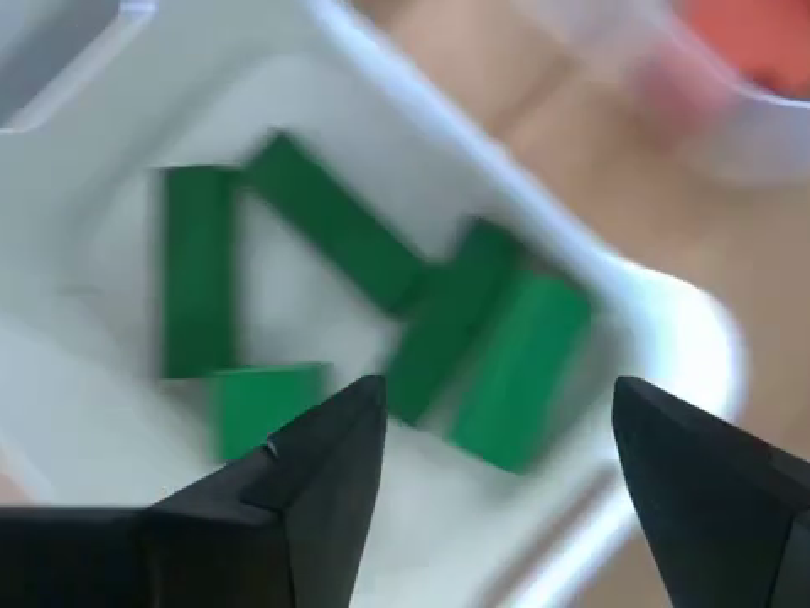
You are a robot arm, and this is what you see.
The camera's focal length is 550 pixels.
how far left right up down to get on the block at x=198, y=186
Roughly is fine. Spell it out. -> Left: ten centimetres and up: three centimetres
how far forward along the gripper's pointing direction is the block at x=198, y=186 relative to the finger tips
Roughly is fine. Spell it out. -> Ten centimetres
